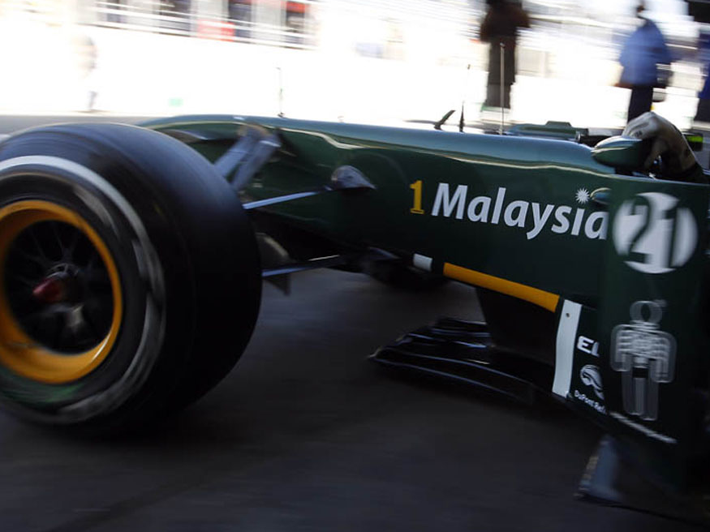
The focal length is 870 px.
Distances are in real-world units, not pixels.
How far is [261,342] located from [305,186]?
24.8 inches

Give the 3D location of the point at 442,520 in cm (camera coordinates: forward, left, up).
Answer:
(202, -20, -58)

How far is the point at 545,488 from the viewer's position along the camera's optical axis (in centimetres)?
221

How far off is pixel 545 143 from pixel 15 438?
1651mm

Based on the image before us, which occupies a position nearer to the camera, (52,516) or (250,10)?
(52,516)

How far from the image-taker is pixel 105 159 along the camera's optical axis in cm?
216

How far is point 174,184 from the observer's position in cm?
213

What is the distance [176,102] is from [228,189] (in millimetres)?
13961

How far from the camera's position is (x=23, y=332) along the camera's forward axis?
8.01 ft

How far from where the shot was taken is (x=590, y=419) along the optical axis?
6.50ft

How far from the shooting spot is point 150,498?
2059mm

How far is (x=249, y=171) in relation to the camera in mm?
2931

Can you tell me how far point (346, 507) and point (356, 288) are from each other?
7.35ft

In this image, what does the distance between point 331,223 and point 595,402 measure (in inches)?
49.7

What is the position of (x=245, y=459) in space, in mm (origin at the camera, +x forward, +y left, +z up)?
(2290, 281, -499)

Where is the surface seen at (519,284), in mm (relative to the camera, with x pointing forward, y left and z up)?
(2479, -471, -52)

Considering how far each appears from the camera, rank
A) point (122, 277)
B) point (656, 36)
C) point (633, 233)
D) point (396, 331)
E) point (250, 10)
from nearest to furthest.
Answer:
point (633, 233), point (122, 277), point (396, 331), point (656, 36), point (250, 10)

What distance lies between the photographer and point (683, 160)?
258cm

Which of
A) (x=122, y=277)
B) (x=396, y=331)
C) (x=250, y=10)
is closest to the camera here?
(x=122, y=277)

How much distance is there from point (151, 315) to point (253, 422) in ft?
1.89

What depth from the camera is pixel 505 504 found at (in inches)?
83.2

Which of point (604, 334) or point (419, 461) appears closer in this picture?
point (604, 334)
